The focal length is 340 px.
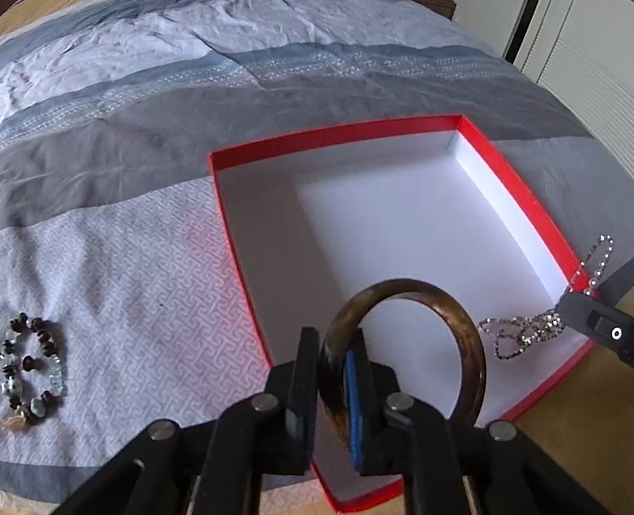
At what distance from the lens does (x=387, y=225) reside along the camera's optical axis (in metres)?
0.224

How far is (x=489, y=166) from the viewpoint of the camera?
0.234 meters

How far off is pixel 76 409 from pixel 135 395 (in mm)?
43

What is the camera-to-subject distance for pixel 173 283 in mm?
190

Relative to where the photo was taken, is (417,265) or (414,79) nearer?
(417,265)

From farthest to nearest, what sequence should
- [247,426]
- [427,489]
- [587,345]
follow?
1. [587,345]
2. [247,426]
3. [427,489]

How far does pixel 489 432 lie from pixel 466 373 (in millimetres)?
62

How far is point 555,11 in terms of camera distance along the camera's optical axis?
74.0 centimetres

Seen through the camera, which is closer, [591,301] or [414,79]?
[591,301]

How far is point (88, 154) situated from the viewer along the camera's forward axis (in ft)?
0.821

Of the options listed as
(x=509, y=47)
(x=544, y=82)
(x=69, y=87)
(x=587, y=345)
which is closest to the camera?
(x=587, y=345)

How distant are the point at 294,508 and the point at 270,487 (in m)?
0.016

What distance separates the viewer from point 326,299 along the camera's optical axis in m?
0.193

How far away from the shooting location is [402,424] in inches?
2.84

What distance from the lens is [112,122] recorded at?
0.911ft

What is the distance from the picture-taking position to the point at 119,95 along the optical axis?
0.311 metres

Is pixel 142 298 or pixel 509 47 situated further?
pixel 509 47

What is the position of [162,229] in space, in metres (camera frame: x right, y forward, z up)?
(-0.105, 0.210, 0.018)

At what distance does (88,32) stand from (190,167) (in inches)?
23.61

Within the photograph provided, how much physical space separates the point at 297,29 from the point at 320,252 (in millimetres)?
422

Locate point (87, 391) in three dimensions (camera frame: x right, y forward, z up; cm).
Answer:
(-13.3, 14.9, -7.8)

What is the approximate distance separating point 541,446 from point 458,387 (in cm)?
7.4

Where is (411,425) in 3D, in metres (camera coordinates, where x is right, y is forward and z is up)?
(0.022, 0.069, -0.040)
